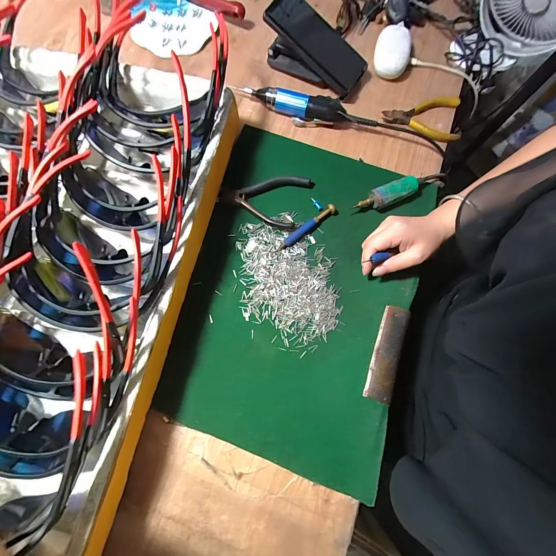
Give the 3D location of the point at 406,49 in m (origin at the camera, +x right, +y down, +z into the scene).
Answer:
(0.214, -0.380, 0.469)

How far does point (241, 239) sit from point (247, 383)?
0.189 meters

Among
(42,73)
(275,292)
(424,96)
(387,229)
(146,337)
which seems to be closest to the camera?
(146,337)

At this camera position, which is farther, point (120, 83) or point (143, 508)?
point (120, 83)

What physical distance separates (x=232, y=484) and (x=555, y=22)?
0.773 meters

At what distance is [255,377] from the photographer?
346mm

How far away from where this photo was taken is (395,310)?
1.199ft

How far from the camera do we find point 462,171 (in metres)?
1.310

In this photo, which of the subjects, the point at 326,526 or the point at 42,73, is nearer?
the point at 326,526

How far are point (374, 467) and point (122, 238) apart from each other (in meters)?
0.411

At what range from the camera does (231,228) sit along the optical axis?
39.5 cm

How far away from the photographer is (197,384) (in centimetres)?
34.1

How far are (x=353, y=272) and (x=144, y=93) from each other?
38.7 centimetres

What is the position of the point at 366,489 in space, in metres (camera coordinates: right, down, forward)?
(0.097, 0.230, 0.306)

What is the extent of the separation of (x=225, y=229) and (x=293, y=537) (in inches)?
14.56

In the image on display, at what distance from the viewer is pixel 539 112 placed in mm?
1050

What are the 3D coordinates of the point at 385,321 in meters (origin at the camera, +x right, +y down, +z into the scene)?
(0.138, 0.056, 0.360)

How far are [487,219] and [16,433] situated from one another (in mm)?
569

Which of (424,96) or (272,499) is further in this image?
(424,96)

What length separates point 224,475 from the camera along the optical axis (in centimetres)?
31.9

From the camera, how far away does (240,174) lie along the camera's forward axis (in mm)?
423

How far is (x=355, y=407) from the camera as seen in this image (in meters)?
0.337

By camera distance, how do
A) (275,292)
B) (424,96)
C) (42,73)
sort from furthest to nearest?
(424,96) → (42,73) → (275,292)
